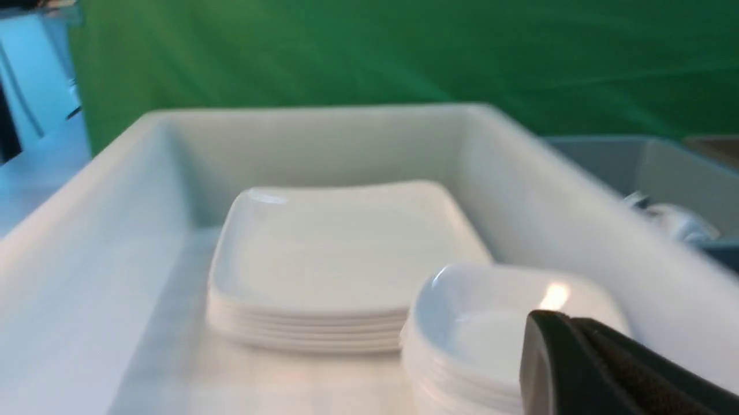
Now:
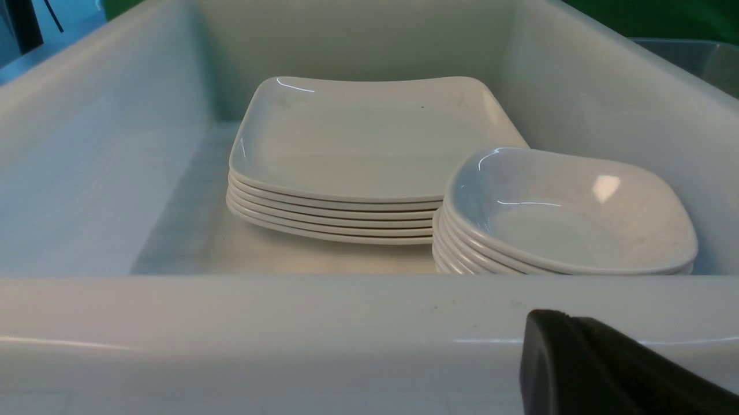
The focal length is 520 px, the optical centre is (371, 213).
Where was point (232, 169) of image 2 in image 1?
[213, 287]
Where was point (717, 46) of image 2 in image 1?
[649, 143]
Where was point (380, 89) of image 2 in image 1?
[350, 194]
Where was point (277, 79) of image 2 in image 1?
[253, 190]
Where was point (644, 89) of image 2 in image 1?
[578, 208]
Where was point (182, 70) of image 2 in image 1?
[164, 187]
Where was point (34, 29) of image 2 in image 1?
[14, 134]
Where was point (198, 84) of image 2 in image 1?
[179, 196]
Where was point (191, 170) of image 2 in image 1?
[173, 281]
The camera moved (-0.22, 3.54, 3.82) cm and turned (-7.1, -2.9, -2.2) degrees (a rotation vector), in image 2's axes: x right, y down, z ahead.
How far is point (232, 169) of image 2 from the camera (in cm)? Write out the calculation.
Same point in image 1: (213, 287)
Lens distortion: small
With the camera's turn undone = (213, 287) rotated by (7.1, 2.9, 2.2) degrees = (241, 216)
Parallax in y = 216 - 169 = 47 px
Pixels from centre = 216 - 213 = 3 px
Depth = (focal length · move down - pixels from centre · move ahead) / parallax = (520 · 3.54 - 3 · 3.82) / 47 = (1840.8 - 11.46) / 47 = 1829.34 / 47 = 38.9 cm
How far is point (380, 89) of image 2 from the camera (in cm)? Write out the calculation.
Same point in image 1: (350, 194)
Lens distortion: small
With the camera's turn undone = (350, 194) rotated by (7.1, 2.9, 2.2) degrees = (378, 129)
Parallax in y = 129 - 89 = 40 px
Pixels from centre = 129 - 213 = -84 px
Depth = (focal length · move down - pixels from centre · move ahead) / parallax = (520 · 3.54 - (-84) · 3.82) / 40 = (1840.8 - (-320.88)) / 40 = 2161.68 / 40 = 54.0 cm
